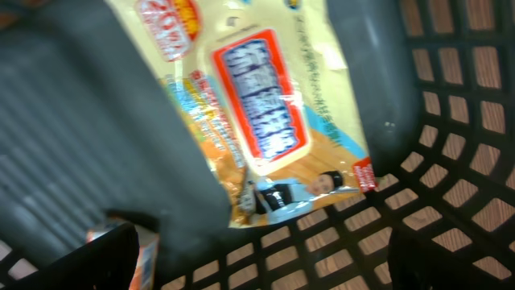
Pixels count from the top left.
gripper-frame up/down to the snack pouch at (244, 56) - 50 millimetres up
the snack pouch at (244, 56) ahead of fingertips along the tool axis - 103 millimetres
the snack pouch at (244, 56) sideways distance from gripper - 8 millimetres left
